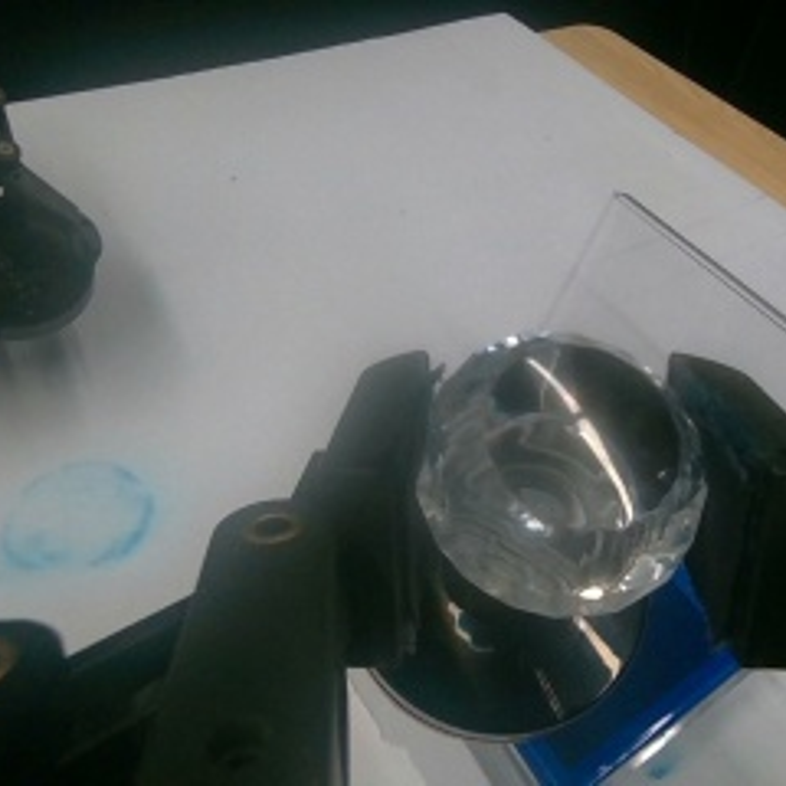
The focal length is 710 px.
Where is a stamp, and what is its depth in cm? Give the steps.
Position in the image: (561, 466)
Opposite edges: (425, 453), (702, 502)
Span in pixels = sqrt((702 - 425)^2 + (502 - 453)^2) = 281 px
Physical span: about 3.4 cm
Distance from the camera = focal length * physical span / span in pixels = 710 * 3.4 / 281 = 8.6 cm
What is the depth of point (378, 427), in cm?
8.4
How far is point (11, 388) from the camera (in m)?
0.28
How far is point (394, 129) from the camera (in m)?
0.43
